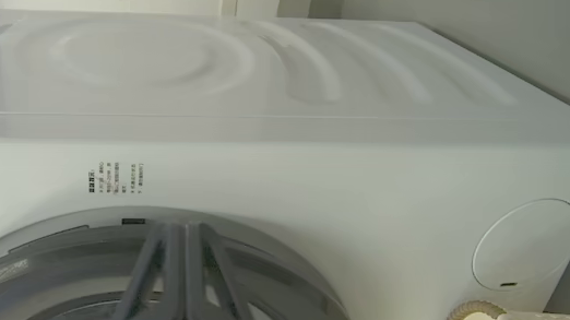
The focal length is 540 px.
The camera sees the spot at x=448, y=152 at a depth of 47.1cm.
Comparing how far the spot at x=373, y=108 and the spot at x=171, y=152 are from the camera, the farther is the spot at x=373, y=108.
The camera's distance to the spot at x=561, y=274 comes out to 57.4cm.
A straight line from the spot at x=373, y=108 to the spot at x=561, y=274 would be 24.7cm long.
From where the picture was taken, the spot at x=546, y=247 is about 55.2cm away.
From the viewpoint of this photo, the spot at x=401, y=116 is 50.2cm away.
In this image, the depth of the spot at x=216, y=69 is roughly 55.2cm.
